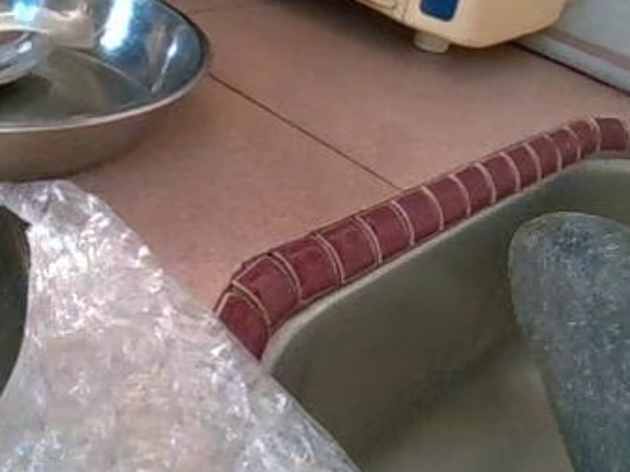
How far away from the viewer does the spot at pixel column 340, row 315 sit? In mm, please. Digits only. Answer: 241
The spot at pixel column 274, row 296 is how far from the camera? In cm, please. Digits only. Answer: 21.5
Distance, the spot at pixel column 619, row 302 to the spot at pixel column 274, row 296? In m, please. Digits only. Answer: 0.141
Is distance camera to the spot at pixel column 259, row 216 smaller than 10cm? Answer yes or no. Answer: No
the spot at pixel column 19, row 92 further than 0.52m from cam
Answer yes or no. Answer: No
